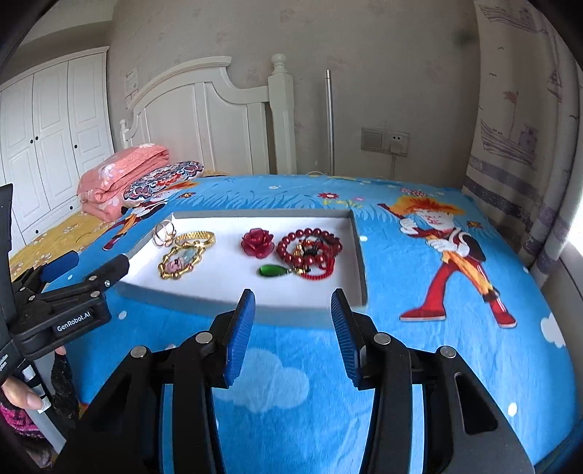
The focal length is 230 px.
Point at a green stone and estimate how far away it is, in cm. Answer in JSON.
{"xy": [266, 270], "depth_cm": 24.4}
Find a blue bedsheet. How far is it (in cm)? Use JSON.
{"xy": [294, 414], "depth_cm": 12.3}
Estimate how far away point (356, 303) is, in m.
0.20
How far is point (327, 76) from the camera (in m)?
0.60
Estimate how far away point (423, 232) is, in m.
0.30
